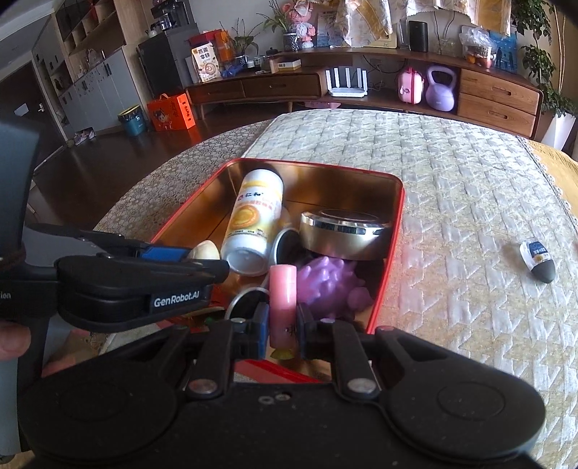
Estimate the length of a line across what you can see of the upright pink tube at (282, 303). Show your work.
Actual span ~ 4.4 cm
Edges: (282, 264), (283, 352)
Span in the image = sqrt((283 - 282)**2 + (352 - 264)**2) = 88 px
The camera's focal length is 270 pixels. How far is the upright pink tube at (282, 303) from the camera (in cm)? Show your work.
Distance = focal length * actual span / span in the image = 270 * 4.4 / 88 = 13.5 cm
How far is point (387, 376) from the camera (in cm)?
7.0
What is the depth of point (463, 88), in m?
1.01
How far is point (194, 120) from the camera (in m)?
2.06
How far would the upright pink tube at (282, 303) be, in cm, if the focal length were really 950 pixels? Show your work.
Distance = focal length * actual span / span in the image = 950 * 4.4 / 88 = 47.5 cm
